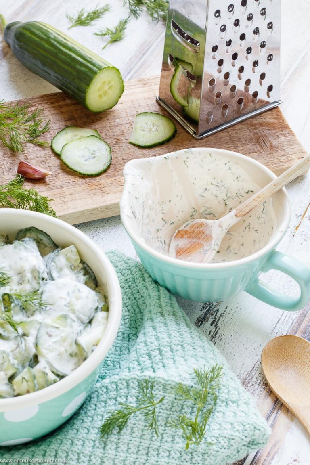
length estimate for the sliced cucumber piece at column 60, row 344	4.2 cm
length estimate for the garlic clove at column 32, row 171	3.5 cm
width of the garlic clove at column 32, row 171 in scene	1.3 cm
